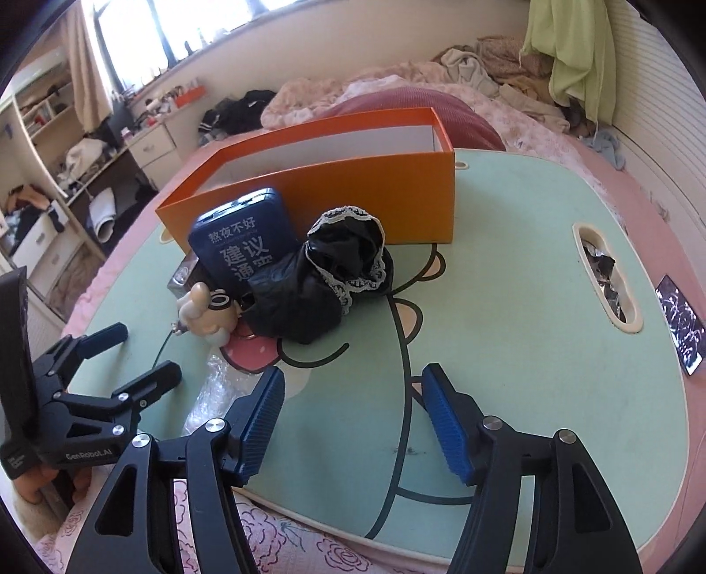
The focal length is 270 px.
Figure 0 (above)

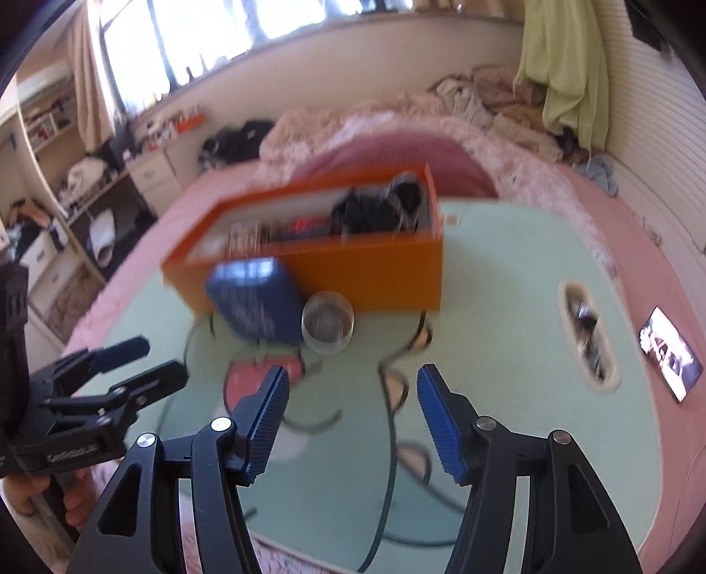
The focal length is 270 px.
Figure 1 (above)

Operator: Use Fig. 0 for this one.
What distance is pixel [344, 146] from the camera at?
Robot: 241 mm
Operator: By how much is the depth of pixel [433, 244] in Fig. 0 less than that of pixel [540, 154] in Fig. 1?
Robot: 523 mm
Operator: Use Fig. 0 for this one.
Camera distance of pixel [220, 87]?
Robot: 1030 mm
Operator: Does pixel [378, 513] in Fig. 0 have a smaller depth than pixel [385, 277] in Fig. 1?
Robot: yes
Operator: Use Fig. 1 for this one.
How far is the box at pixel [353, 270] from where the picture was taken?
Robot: 171 mm
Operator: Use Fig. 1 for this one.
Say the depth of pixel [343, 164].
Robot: 359 mm
